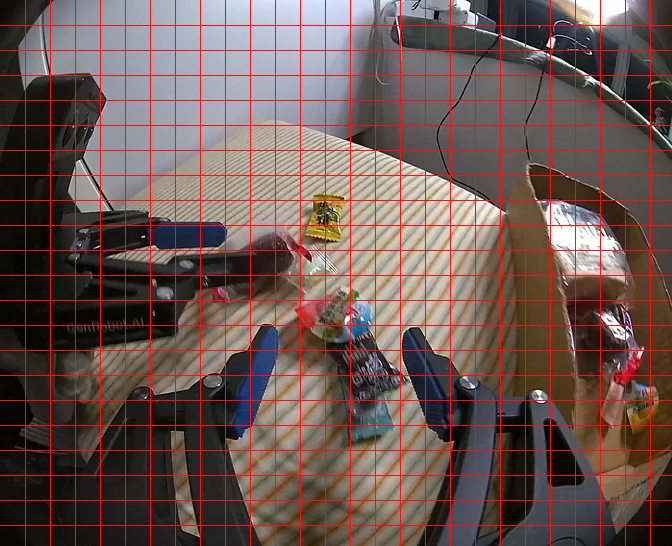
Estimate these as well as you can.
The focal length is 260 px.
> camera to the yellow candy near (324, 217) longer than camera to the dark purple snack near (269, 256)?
yep
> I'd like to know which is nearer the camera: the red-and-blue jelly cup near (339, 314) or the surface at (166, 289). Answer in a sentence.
Of the red-and-blue jelly cup near (339, 314) and the surface at (166, 289), nearest the camera position is the surface at (166, 289).
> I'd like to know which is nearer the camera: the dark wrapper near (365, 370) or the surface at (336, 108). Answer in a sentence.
Of the dark wrapper near (365, 370) and the surface at (336, 108), the lower depth value goes to the dark wrapper near (365, 370).
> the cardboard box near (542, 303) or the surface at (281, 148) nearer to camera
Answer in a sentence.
Of the cardboard box near (542, 303) and the surface at (281, 148), the shallower in depth is the cardboard box near (542, 303).
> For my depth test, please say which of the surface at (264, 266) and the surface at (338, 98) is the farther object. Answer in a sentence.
Of the surface at (264, 266) and the surface at (338, 98), the camera is farther from the surface at (338, 98).
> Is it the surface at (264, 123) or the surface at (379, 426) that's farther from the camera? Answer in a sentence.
Checking the surface at (264, 123) against the surface at (379, 426), the farther from the camera turns out to be the surface at (264, 123).
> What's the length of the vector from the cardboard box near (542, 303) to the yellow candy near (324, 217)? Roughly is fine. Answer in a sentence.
The Euclidean distance from the cardboard box near (542, 303) to the yellow candy near (324, 217) measures 17 centimetres.
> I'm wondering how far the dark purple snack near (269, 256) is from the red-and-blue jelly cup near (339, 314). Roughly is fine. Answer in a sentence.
Taking depth into account, the red-and-blue jelly cup near (339, 314) and the dark purple snack near (269, 256) are 6 centimetres apart.
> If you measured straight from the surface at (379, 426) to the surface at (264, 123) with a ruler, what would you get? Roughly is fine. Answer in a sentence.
The segment joining the surface at (379, 426) and the surface at (264, 123) has a length of 42 centimetres.
